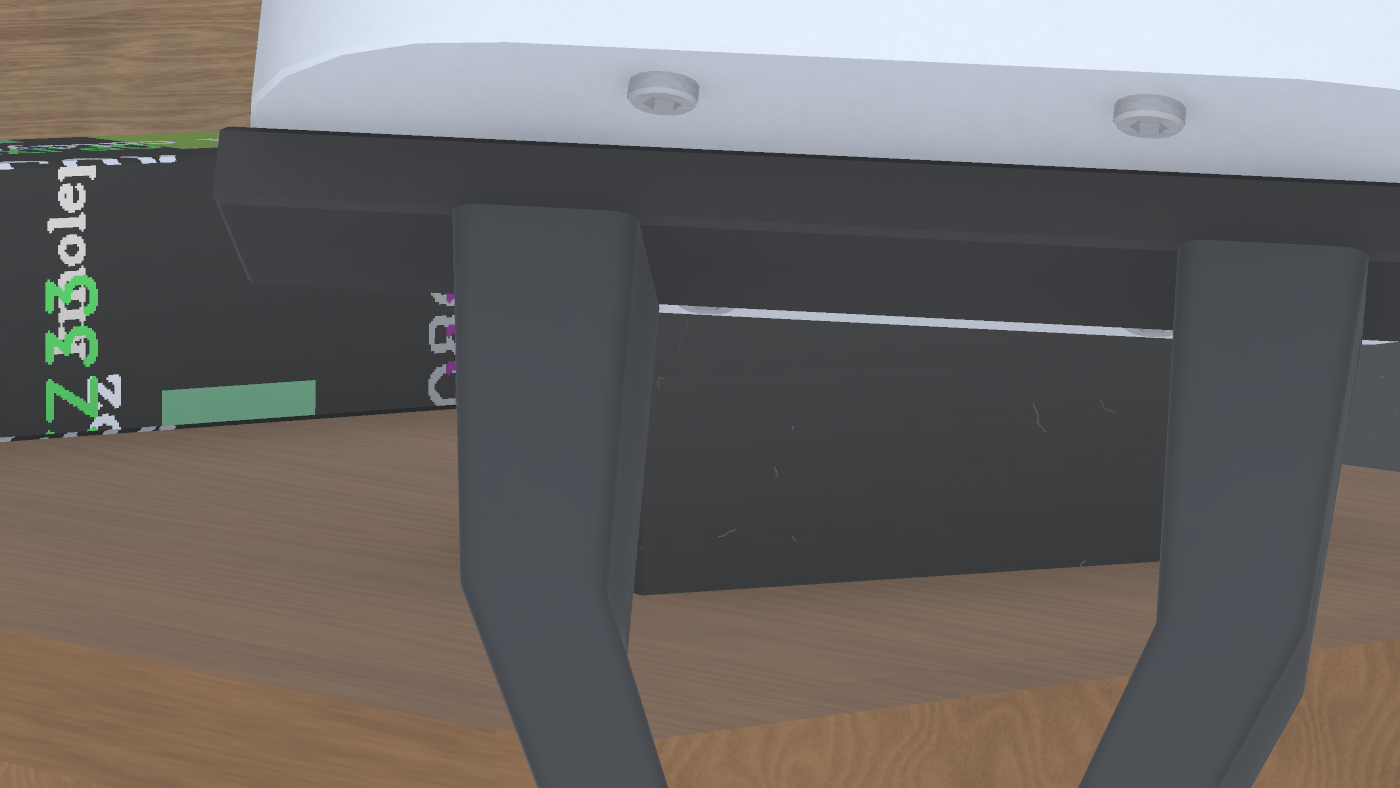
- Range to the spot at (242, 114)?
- From the lens, the spot at (242, 114) is about 4.326 metres away.
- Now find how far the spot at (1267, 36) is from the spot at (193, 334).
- A straight line from the spot at (193, 334) to the spot at (1267, 36) would be 0.546 metres long.
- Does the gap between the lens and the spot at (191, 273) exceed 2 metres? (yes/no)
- No.
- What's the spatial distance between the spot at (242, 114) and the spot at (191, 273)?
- The segment joining the spot at (242, 114) and the spot at (191, 273) has a length of 3.378 metres.
